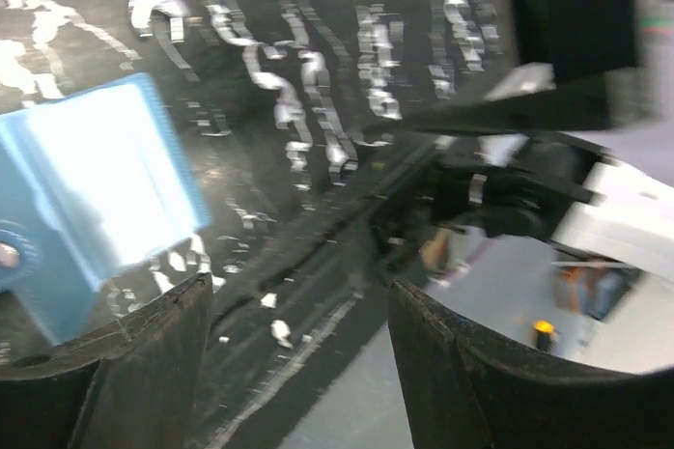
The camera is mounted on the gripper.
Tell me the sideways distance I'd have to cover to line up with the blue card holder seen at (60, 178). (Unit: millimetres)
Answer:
Left by 127 mm.
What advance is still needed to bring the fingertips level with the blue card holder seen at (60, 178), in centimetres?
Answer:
Approximately 8.2 cm.
